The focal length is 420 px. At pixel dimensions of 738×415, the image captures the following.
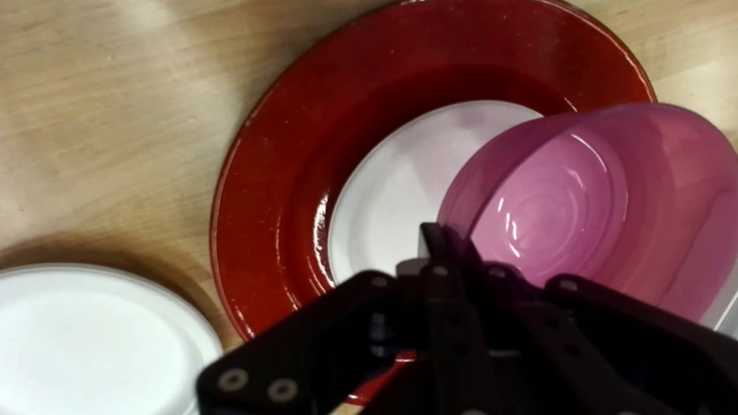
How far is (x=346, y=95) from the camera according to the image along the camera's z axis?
7.69 inches

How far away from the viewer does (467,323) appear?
0.095 meters

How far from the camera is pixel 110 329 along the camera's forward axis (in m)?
0.234

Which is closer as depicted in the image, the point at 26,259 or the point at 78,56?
the point at 78,56

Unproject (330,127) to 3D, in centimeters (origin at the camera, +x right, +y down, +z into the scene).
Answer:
(-1.9, -3.9, 20.3)

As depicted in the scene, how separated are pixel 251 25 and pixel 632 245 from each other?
0.199 meters

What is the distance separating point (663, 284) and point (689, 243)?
0.021 metres

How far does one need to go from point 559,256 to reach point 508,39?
0.342 ft

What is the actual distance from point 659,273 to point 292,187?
0.173m

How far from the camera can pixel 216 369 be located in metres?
0.086

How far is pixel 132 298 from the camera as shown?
22.2 centimetres

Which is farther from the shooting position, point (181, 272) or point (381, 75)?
point (181, 272)

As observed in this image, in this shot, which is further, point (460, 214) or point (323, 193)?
point (323, 193)

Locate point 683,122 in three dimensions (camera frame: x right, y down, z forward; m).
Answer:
(0.112, -0.031, 0.152)

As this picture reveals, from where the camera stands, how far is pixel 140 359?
24.8cm

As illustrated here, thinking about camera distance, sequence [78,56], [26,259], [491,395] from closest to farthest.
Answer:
[491,395]
[78,56]
[26,259]

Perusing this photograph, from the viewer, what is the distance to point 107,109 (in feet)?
0.632

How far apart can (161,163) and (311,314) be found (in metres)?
0.145

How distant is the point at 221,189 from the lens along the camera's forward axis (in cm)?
19.4

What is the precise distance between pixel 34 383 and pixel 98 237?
100 millimetres

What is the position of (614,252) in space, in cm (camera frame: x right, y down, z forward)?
(11.4, 2.1, 19.7)

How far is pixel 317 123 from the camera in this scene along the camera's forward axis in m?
0.198

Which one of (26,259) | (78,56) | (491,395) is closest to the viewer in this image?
(491,395)
